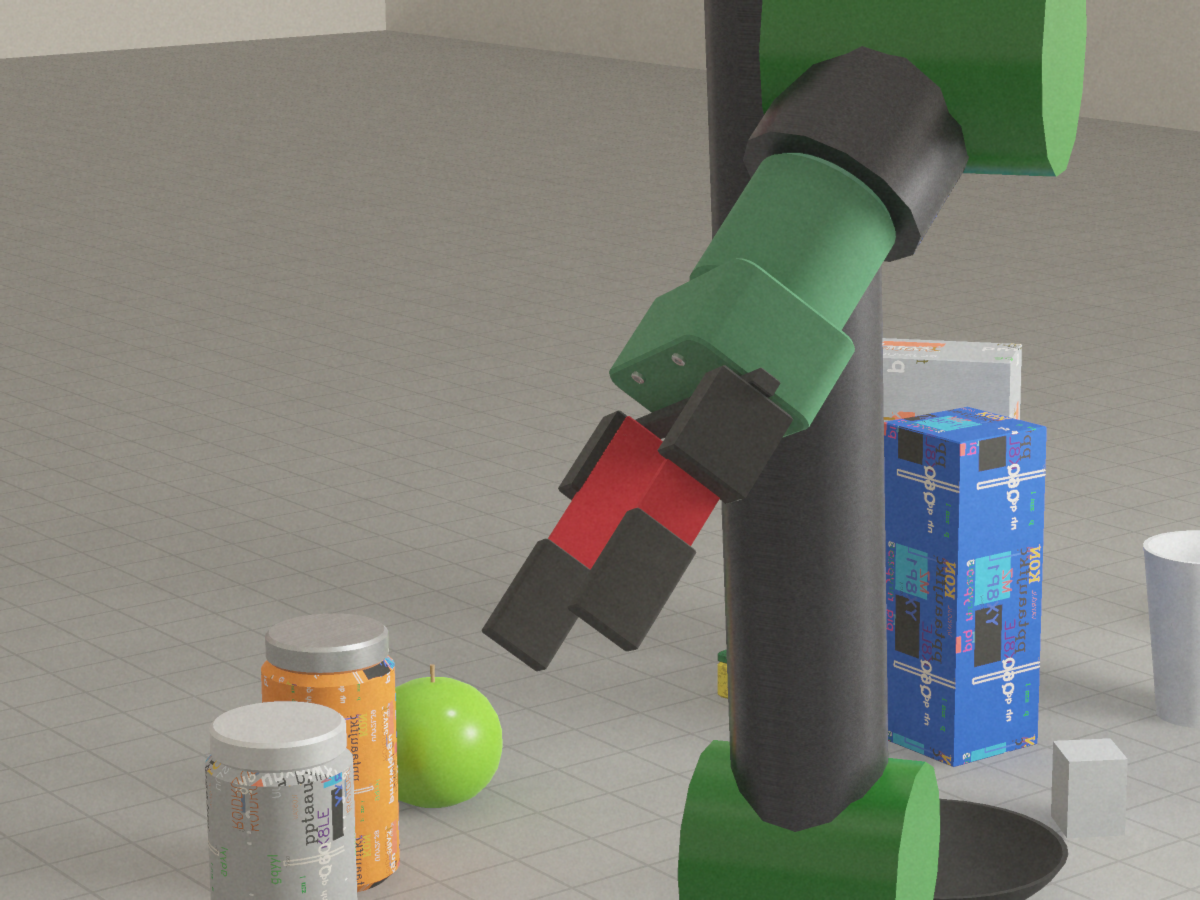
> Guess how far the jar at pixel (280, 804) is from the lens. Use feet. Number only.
4.4
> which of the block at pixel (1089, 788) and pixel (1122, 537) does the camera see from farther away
pixel (1122, 537)
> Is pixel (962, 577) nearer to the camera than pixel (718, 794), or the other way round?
pixel (718, 794)
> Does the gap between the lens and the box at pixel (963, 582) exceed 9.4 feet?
no
